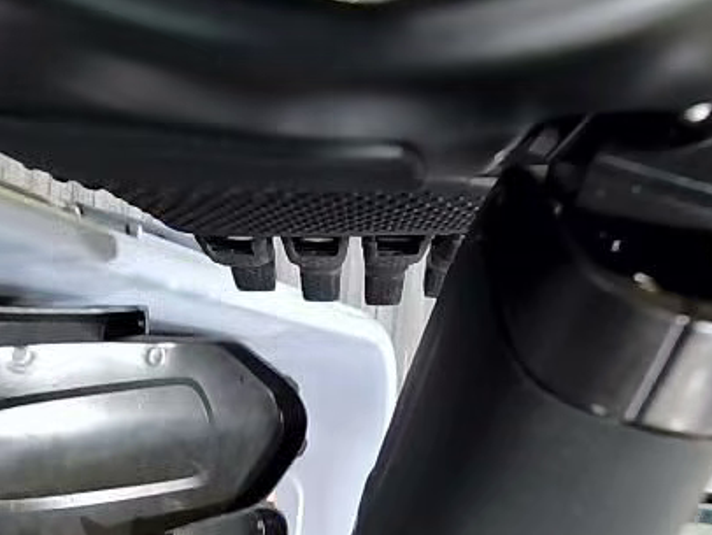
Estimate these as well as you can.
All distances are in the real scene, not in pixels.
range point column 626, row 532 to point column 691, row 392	23 mm
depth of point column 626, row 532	70 mm
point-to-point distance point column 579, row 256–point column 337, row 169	31 mm
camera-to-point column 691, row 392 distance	62 mm
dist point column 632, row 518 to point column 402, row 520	36 mm
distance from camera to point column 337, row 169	69 mm
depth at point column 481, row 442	74 mm
